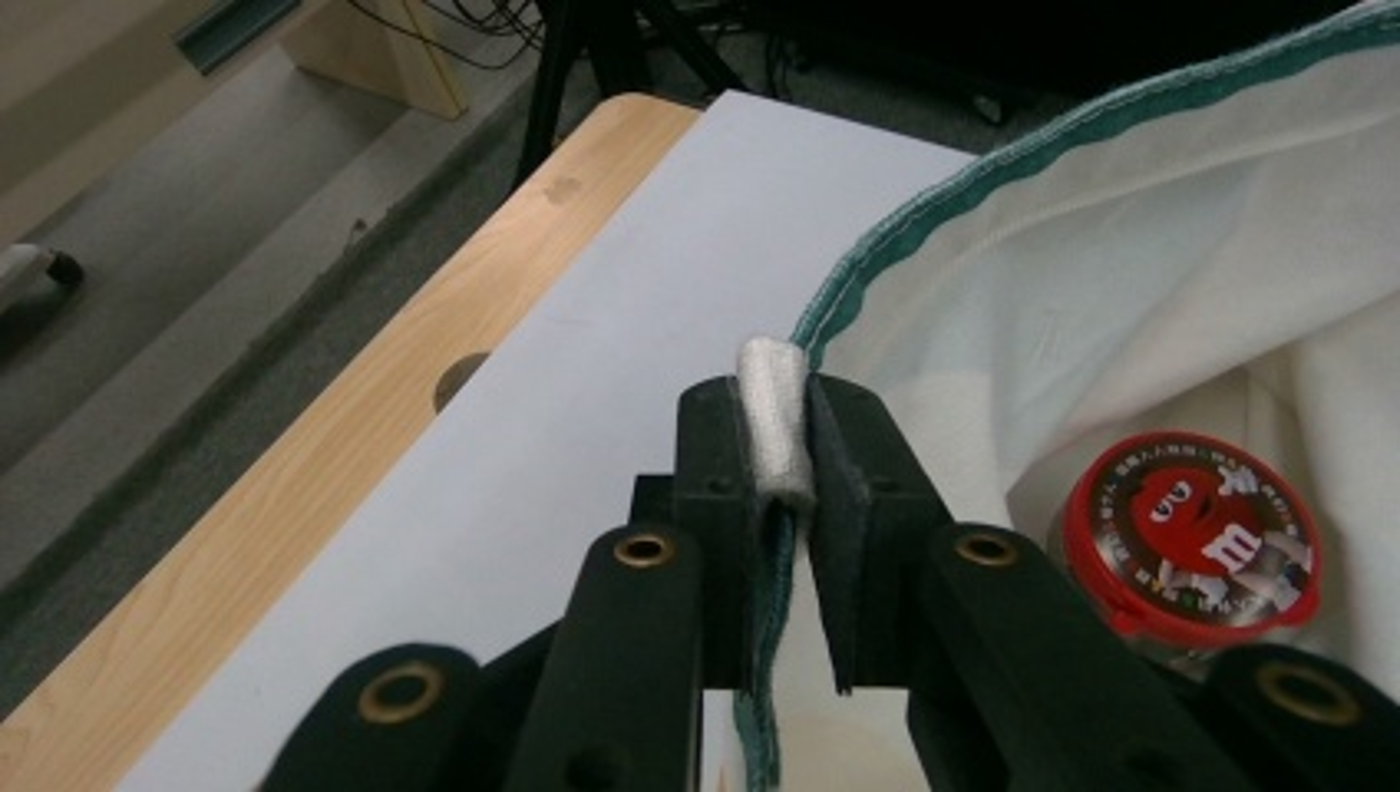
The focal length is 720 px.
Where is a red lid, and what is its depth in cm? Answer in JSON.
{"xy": [1193, 552], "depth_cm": 20.6}
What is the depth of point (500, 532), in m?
0.33
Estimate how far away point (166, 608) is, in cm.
36.1
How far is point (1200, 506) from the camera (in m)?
0.21
